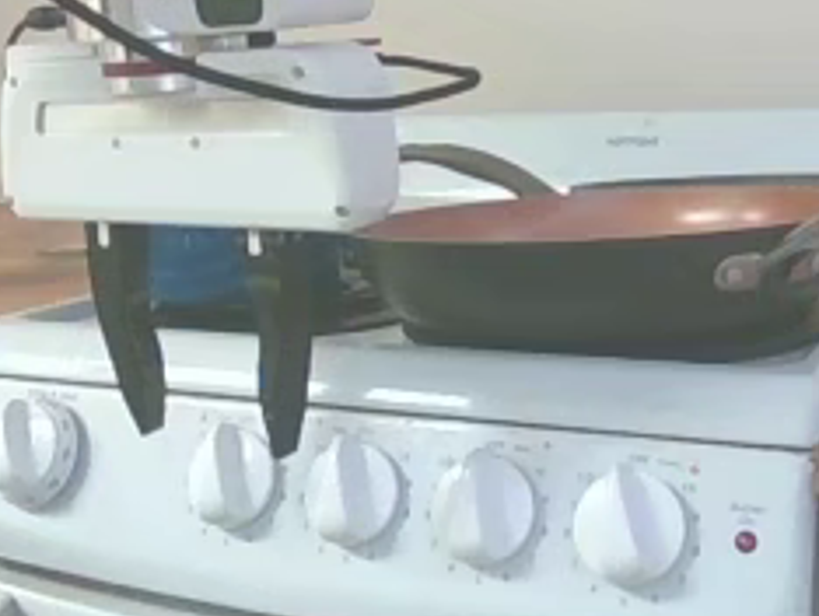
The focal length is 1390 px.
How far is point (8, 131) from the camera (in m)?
0.631
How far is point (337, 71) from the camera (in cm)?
52.9
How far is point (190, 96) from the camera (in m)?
0.571
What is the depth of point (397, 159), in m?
0.554
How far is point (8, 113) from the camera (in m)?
0.629
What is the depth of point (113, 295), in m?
0.622
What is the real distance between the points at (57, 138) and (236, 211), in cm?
10.3
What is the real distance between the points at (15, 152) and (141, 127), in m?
0.080
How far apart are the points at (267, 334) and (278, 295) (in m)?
0.018
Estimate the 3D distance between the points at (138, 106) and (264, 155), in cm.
7.1
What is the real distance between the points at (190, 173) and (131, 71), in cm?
4.8
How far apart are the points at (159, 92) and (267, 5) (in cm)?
8.3
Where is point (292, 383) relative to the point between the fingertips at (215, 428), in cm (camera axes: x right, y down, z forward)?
3.7, -2.4, -3.1
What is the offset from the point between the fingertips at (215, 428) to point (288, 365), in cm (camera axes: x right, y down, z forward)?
3.5, -3.2, -3.6
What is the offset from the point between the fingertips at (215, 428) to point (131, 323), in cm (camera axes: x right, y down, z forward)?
-3.9, -4.6, 0.6
